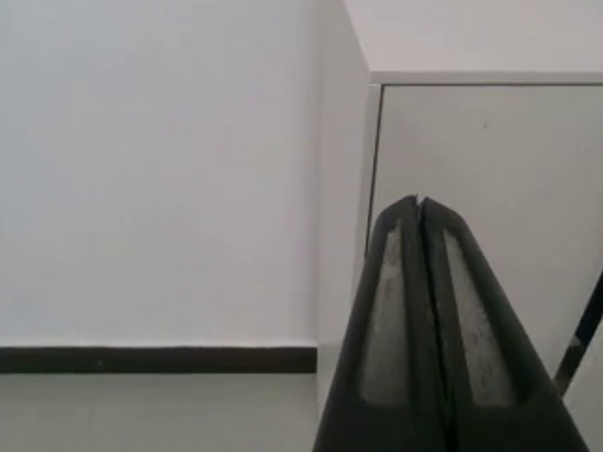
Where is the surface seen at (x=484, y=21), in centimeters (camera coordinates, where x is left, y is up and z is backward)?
(-12.5, 14.0, -40.8)

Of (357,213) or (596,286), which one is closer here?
(357,213)

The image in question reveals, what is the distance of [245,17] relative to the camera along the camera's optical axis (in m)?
0.594

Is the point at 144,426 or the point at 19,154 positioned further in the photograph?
the point at 144,426

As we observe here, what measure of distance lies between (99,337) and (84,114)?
35.4 centimetres

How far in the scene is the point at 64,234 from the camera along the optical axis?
764 millimetres

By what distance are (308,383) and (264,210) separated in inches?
11.96

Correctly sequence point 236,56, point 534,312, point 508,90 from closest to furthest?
point 508,90 < point 534,312 < point 236,56

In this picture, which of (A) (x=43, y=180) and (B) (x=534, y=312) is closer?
(B) (x=534, y=312)

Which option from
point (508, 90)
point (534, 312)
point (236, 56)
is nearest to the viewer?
point (508, 90)

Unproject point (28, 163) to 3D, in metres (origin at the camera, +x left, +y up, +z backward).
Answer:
(0.294, 0.068, -0.702)

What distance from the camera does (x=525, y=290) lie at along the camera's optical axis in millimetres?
476

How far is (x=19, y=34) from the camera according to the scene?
2.007ft

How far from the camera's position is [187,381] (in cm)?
90.3

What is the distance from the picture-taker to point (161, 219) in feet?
2.452

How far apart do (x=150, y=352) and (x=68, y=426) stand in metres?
0.144

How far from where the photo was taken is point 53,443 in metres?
0.847

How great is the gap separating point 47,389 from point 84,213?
12.20 inches

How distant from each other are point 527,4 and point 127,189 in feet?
1.557

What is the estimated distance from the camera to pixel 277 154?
2.252ft

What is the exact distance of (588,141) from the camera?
0.388 m

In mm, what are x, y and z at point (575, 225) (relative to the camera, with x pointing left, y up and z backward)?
(-205, 1, -436)

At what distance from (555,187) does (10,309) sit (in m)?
0.723
